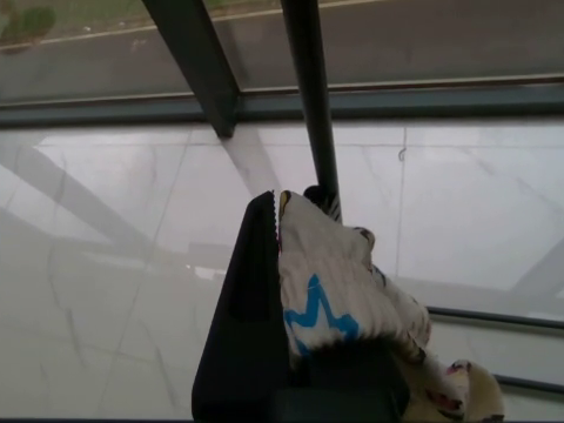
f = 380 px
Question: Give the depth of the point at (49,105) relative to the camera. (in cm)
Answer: 168.8 cm or so.

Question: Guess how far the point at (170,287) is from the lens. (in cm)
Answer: 123.5 cm.

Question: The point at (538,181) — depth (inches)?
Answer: That's 45.5 in.

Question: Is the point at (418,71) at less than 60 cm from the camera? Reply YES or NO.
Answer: NO

